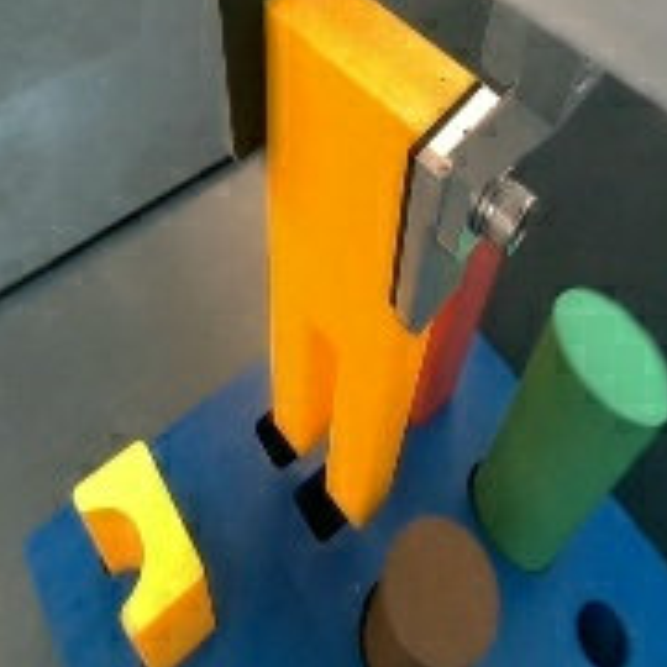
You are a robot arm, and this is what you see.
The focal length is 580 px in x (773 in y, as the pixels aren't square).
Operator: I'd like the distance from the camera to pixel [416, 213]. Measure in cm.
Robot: 11.7 centimeters
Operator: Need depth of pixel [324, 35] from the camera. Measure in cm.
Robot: 12.6 centimeters
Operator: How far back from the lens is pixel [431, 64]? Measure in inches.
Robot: 4.8 inches
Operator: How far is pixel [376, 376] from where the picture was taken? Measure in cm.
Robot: 16.7 centimeters
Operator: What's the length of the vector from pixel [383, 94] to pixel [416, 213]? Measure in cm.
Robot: 1.9 centimeters
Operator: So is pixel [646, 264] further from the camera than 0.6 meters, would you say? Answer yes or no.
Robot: no
